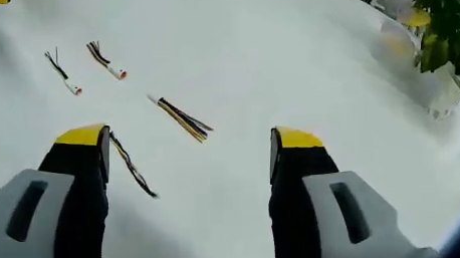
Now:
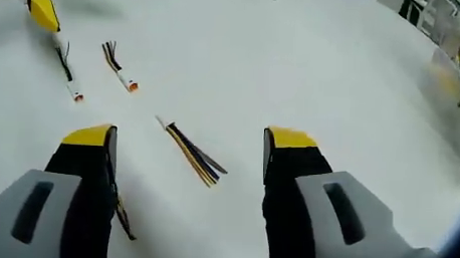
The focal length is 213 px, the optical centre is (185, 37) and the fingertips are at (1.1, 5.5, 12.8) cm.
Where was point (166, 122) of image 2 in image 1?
[156, 98]
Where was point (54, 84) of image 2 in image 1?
[51, 84]
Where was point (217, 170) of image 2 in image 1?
[205, 128]
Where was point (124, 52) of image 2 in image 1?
[107, 49]
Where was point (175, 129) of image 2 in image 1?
[165, 102]
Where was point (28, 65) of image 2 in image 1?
[21, 71]
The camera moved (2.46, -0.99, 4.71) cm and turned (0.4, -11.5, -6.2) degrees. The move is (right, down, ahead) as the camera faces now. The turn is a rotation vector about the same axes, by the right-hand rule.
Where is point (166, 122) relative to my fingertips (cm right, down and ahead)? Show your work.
Same point in image 1: (156, 98)
Lens distortion: small
Corrected for the turn = (156, 98) rotated by (-0.4, 11.5, 6.2) degrees = (192, 98)
Shift in x = 192 - 166 = 26 px
Pixels from centre = 192 - 185 = 7 px
Depth = (focal length * move right - pixels from centre * move ahead) / shift = (213 * 2.46 - 7 * 4.71) / 26 = (523.98 - 32.97) / 26 = 491.01 / 26 = 18.9 cm
Right of the camera: about -1.8 cm
Down from the camera: about 8.0 cm
Offset = (right, down, depth) - fingertips = (-1.8, 8.0, 18.9) - (1.1, 5.5, 12.8) = (-2.9, 2.5, 6.1) cm
If I closed now, would that point be between the fingertips? no
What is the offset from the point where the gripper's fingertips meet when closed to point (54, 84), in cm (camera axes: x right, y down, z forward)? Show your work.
Same point in image 1: (51, 84)
Lens distortion: large, but it mostly cancels out here
Corrected for the turn = (51, 84) rotated by (-0.4, 11.5, 6.2) degrees = (101, 70)
Shift in x = 101 - 54 = 47 px
Pixels from centre = 101 - 185 = -84 px
Depth = (focal length * move right - pixels from centre * move ahead) / shift = (213 * 2.46 - (-84) * 4.71) / 47 = (523.98 - (-395.64)) / 47 = 919.62 / 47 = 19.6 cm
Right of the camera: about -14.2 cm
Down from the camera: about 5.2 cm
Offset = (right, down, depth) - fingertips = (-14.2, 5.2, 19.6) - (1.1, 5.5, 12.8) = (-15.3, -0.3, 6.8) cm
If I closed now, would that point be between the fingertips? no
